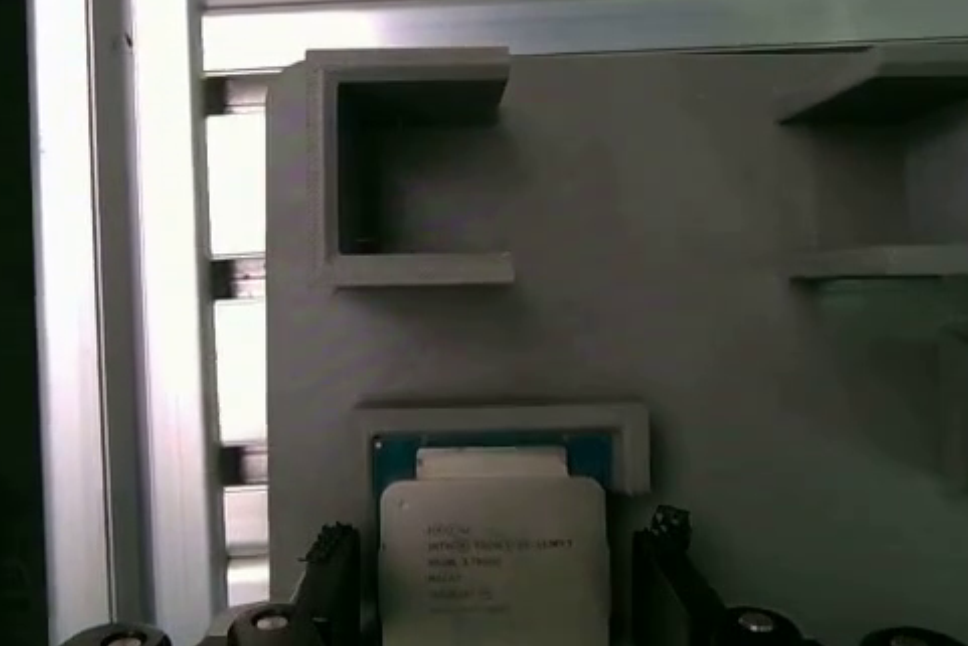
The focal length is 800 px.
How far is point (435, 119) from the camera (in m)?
0.16
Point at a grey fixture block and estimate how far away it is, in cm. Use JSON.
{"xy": [944, 149], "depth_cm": 15.4}
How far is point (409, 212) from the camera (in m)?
0.17
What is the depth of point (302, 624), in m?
0.10
